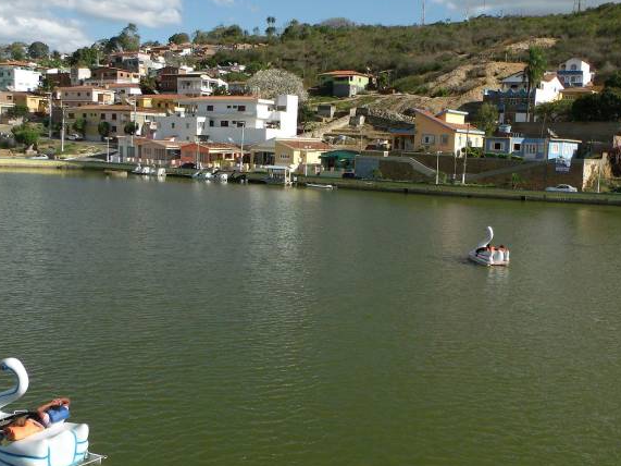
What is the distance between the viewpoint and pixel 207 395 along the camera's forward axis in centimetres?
1260

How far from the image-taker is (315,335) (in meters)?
16.5

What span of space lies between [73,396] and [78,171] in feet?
208

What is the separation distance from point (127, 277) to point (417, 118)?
159ft

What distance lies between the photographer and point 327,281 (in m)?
22.6

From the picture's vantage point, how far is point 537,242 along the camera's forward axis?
1303 inches

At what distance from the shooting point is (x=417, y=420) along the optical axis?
1191cm

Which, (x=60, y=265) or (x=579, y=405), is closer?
(x=579, y=405)

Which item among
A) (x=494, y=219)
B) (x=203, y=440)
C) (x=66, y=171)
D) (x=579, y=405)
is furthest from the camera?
(x=66, y=171)

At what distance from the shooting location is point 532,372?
14.5 m

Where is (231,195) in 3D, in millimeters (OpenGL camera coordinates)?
(-5973, 2810, -52927)

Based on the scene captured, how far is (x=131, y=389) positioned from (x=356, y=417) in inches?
165

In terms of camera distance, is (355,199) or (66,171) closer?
(355,199)

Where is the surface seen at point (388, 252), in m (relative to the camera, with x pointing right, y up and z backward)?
(3.27, -0.80, -28.97)

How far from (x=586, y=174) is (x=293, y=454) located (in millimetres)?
49750

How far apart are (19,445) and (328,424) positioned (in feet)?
15.7

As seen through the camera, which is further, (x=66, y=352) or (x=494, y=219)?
(x=494, y=219)

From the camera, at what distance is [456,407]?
1252cm

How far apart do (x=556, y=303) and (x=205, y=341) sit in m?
11.1

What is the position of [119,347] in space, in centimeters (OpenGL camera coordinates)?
(-412, -248, -1504)

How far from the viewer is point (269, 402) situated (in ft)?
40.6

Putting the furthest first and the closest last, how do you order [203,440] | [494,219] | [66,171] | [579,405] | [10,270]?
[66,171], [494,219], [10,270], [579,405], [203,440]

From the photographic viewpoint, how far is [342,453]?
10617 millimetres
